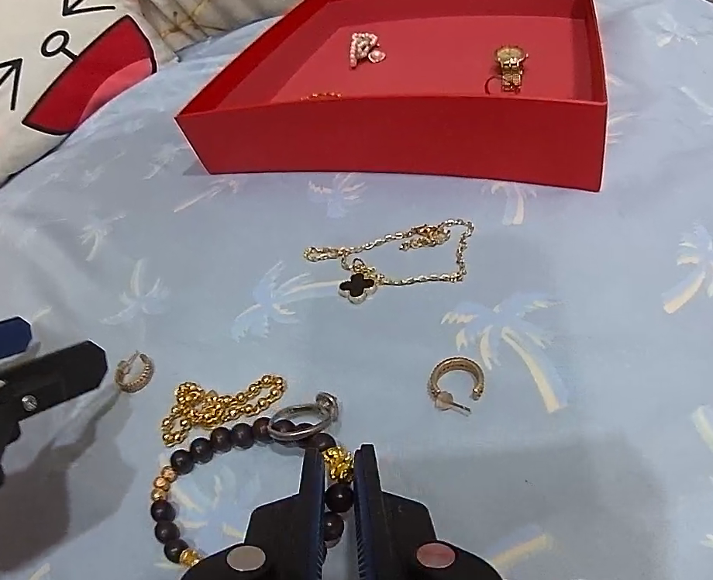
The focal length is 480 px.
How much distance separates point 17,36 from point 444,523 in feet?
2.146

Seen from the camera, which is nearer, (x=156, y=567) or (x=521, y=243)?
(x=156, y=567)

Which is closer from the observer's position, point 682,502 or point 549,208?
point 682,502

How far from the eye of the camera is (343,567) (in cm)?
11.3

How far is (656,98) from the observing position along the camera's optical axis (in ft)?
0.830

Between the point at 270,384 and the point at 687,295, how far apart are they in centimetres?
16.2

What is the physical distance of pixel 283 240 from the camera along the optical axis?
8.95 inches

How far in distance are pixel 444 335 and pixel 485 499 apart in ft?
0.203

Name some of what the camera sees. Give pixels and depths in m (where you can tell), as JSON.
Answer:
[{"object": "dark bead bracelet", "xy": [194, 453]}, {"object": "clover necklace", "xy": [391, 267]}, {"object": "red tray", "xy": [399, 136], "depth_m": 0.228}, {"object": "silver ring", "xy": [302, 422]}, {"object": "gold bead chain", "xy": [221, 403]}]

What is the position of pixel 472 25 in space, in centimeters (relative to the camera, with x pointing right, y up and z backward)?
(9.9, 22.7, -35.7)

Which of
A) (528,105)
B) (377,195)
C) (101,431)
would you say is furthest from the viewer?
(377,195)

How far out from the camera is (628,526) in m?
0.103

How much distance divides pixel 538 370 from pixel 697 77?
279 millimetres

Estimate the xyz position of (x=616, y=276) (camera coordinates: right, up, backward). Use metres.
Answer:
(0.101, 0.008, -0.168)

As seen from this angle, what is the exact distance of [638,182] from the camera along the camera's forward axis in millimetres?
205

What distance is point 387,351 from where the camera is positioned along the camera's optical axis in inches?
6.54

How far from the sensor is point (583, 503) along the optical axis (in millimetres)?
112

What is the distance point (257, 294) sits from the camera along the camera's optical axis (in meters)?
0.203
